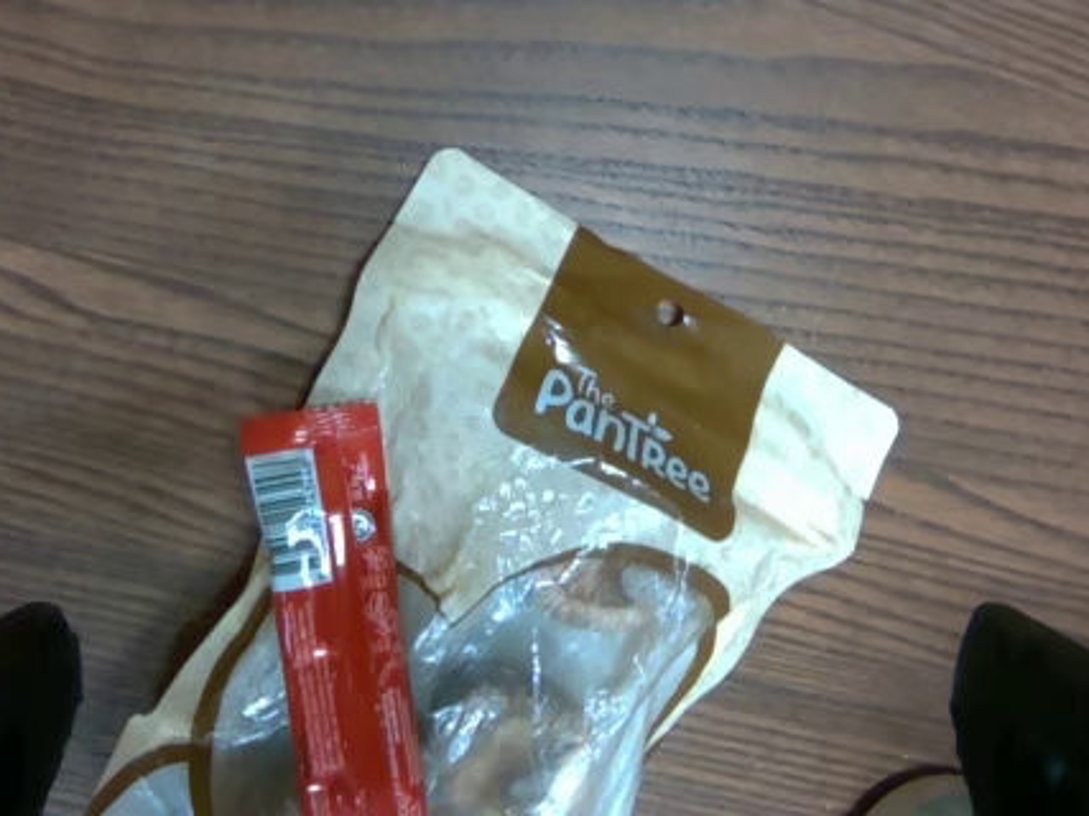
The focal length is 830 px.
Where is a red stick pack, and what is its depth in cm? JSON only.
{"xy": [314, 457], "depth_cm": 19.9}
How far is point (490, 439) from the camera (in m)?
0.201
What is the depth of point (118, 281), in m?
0.213
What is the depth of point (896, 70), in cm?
24.1
